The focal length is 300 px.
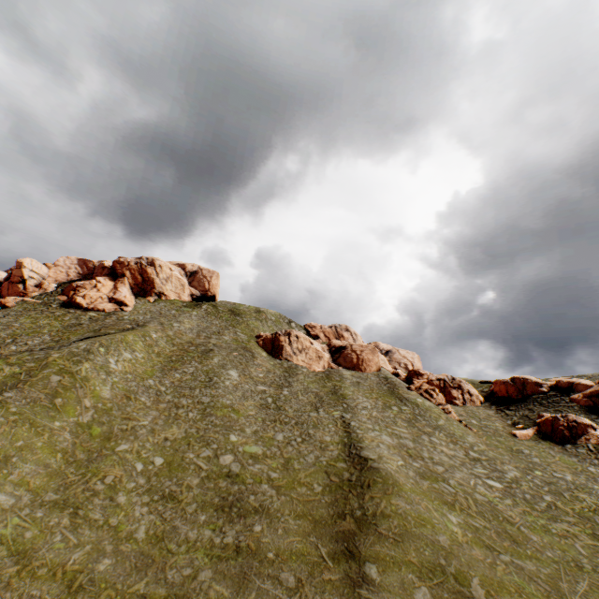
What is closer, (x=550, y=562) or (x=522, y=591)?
(x=522, y=591)

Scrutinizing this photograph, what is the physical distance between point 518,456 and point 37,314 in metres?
77.3

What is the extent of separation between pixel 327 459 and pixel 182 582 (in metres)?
14.8

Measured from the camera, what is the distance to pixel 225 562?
17.4 m

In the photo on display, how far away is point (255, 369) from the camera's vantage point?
1912 inches

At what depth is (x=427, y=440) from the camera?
33.6m

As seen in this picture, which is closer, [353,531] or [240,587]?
[240,587]

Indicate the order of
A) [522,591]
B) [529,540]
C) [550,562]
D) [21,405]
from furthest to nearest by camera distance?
[21,405] → [529,540] → [550,562] → [522,591]

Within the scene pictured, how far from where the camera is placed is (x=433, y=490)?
80.8 ft

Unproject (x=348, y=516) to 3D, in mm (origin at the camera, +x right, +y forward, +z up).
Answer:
(3445, 21000, -15192)

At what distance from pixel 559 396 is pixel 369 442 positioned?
37098 millimetres

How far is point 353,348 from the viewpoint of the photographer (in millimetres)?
59375

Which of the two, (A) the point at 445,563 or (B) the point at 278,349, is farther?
(B) the point at 278,349

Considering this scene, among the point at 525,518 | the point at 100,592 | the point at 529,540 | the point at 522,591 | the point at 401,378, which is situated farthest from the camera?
the point at 401,378

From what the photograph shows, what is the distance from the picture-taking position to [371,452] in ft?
92.8

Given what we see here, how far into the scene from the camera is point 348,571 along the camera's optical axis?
1681 cm

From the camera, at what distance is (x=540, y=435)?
129 feet

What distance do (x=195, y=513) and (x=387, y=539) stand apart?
13.0 metres

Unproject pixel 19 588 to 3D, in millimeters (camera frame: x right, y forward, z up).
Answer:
(-13769, 14711, -14182)

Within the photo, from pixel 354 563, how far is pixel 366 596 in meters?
1.76

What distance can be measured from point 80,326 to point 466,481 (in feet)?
203

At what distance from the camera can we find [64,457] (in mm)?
23188

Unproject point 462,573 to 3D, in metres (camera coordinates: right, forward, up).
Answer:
(9.48, 17.39, -15.90)
